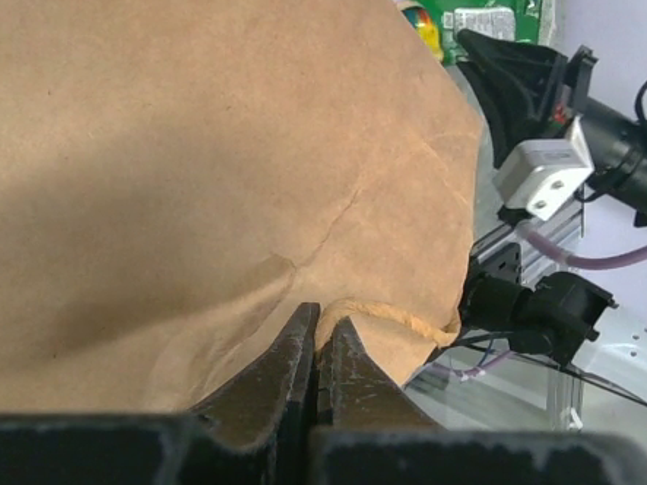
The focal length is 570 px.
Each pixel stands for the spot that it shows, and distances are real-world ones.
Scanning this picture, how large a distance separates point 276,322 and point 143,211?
0.168ft

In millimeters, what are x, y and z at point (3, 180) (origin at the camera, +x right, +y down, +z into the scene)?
(-86, -17, 157)

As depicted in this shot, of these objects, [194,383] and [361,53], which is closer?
[194,383]

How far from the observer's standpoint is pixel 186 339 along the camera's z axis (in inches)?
6.69

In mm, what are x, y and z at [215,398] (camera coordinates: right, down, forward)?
(-17, 24, 89)

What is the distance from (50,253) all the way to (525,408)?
43.54 inches

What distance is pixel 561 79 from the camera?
0.408m

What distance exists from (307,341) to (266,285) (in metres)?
0.062

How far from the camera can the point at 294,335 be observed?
0.118 meters

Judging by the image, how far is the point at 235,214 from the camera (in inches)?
7.05

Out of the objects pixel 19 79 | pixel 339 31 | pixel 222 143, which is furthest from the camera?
pixel 339 31

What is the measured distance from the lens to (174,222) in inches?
6.83

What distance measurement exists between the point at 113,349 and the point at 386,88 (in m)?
0.129

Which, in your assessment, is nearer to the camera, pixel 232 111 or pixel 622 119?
pixel 232 111

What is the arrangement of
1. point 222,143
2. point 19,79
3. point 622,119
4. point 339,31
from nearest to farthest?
point 19,79
point 222,143
point 339,31
point 622,119

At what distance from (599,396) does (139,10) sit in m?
1.092

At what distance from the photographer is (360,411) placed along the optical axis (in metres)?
0.080

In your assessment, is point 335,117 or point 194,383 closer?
point 194,383

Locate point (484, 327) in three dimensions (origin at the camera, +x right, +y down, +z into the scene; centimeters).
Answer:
(18.3, 9.7, 64.2)

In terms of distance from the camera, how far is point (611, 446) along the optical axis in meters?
0.034

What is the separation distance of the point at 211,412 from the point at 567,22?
2.603ft

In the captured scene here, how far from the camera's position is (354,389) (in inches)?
3.52

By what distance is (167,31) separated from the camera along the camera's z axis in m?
0.179
